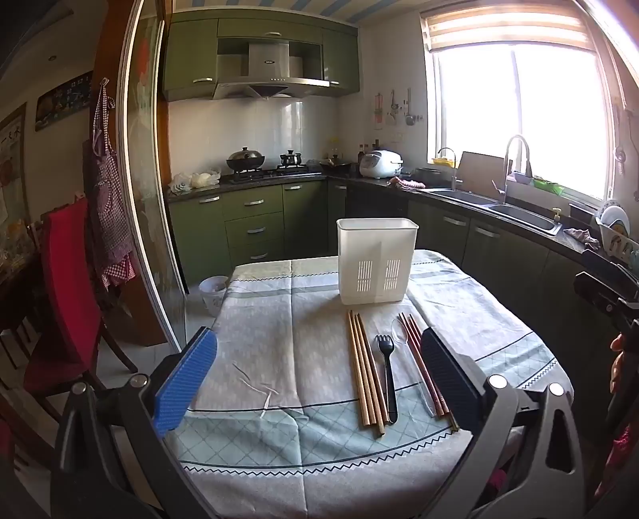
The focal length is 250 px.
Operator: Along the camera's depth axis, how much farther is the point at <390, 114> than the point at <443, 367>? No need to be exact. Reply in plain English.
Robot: 6 ft, approximately.
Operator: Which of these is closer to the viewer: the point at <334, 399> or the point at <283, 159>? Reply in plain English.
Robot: That would be the point at <334, 399>.
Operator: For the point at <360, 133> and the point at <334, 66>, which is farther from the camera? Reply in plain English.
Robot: The point at <360, 133> lies farther out.
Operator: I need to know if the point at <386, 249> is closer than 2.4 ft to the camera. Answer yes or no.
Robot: Yes
